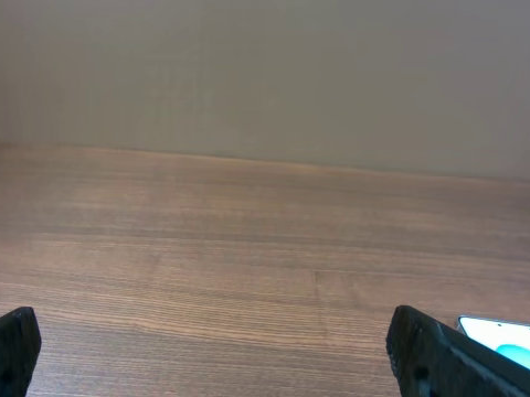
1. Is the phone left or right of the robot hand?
right
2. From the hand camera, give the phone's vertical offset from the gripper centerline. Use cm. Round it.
down 17cm
